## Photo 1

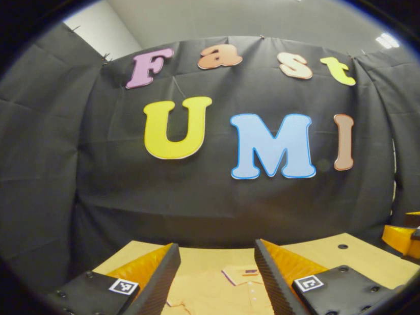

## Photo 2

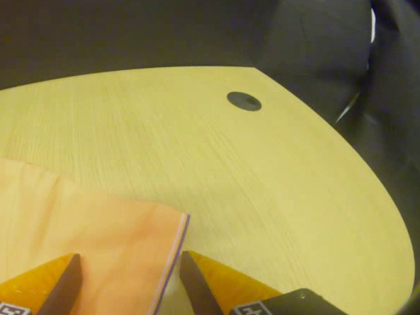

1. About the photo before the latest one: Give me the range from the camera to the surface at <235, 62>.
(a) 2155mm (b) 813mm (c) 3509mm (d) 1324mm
(b)
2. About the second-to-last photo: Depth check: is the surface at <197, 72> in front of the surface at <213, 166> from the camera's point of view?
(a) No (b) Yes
(a)
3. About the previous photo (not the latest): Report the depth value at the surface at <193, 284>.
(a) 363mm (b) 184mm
(a)
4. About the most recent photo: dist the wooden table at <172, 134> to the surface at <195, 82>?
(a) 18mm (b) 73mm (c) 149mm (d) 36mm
(c)
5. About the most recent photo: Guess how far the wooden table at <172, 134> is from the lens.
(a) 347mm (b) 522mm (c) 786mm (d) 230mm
(d)
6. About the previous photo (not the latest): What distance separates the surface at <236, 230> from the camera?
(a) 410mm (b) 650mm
(b)
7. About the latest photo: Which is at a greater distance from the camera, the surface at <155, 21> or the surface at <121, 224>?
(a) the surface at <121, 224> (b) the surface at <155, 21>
(b)
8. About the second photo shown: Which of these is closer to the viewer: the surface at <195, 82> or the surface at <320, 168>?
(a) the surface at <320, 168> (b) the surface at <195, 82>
(a)
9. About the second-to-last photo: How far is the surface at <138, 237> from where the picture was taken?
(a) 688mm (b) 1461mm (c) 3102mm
(a)
